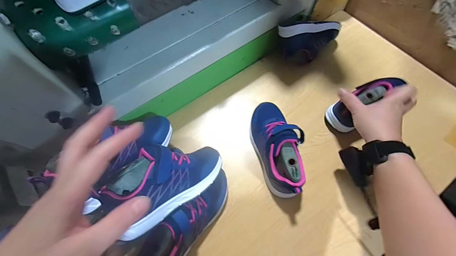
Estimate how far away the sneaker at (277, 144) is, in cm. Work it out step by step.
Edges: (273, 103), (276, 196)
True span parallel to the image plane ≈ 18.2 cm
Span in the image = √((276 - 273)² + (196 - 103)²) = 93 px
Focal length ≈ 200 px
Distance from the camera = focal length × true span / span in the image = 200 × 18.2 / 93 = 39.1 cm
